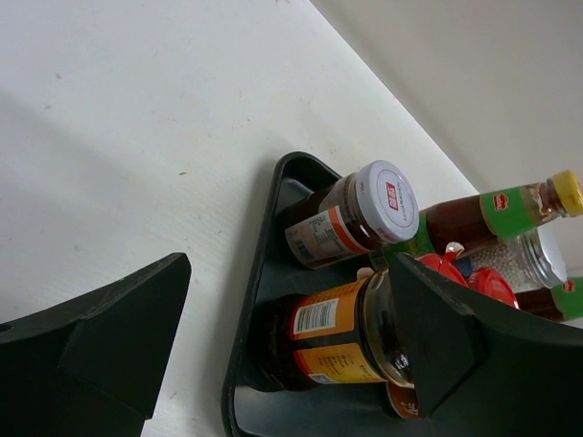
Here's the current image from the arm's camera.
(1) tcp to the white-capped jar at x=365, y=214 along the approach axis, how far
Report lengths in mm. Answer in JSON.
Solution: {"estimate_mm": 81}
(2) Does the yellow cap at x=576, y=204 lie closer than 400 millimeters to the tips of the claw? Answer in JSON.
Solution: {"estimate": true}
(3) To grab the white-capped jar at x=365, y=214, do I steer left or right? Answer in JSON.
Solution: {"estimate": "right"}
